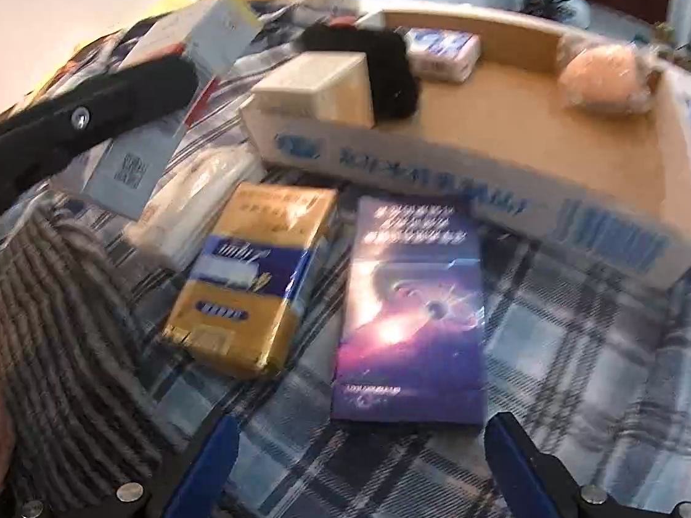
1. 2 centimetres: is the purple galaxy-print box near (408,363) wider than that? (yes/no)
yes
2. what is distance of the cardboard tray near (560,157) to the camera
18.1 centimetres
